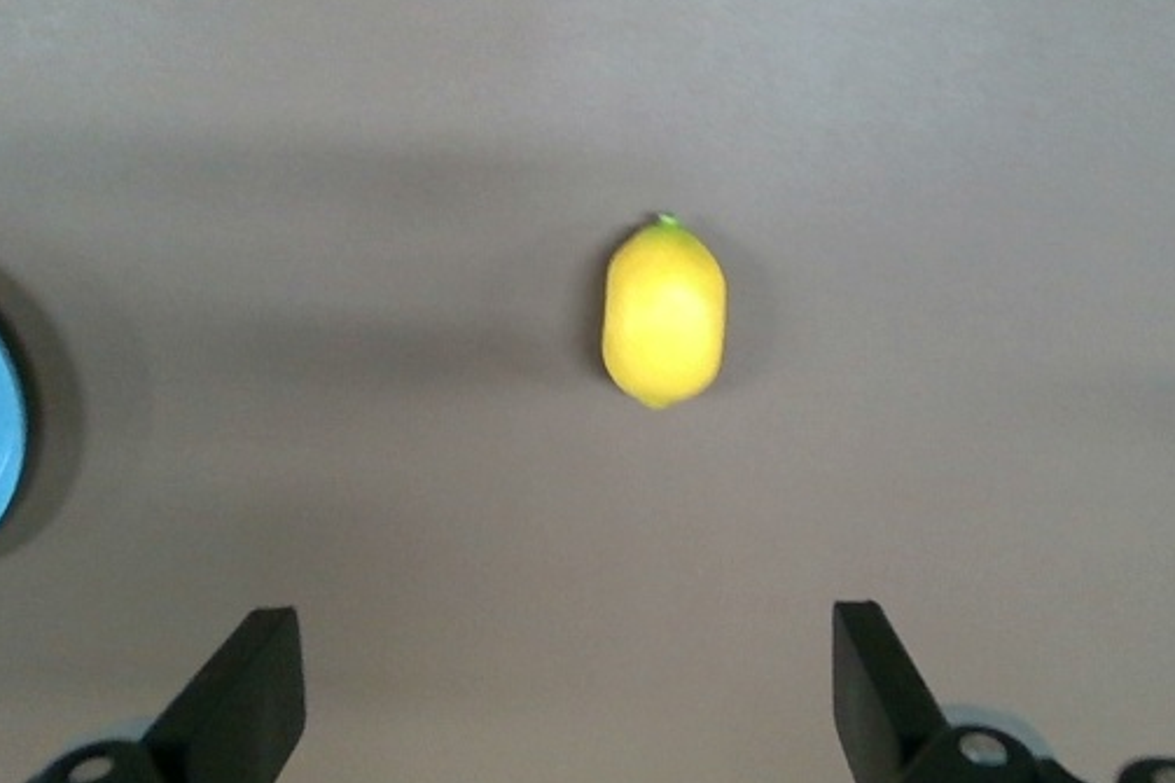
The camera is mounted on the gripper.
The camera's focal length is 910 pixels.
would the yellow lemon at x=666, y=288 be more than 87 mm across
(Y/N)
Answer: N
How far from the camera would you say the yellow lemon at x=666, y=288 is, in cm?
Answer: 40.5 cm
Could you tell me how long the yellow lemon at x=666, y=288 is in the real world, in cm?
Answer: 9.0 cm
